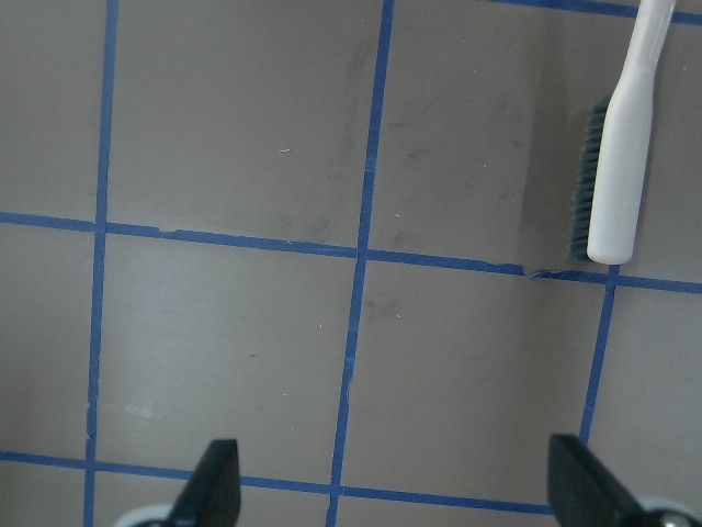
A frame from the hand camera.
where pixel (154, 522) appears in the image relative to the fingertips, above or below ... Below.
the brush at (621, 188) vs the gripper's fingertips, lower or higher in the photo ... Higher.
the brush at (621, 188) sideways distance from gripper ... Right: 8.0 inches.
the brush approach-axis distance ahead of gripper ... 10.4 inches.
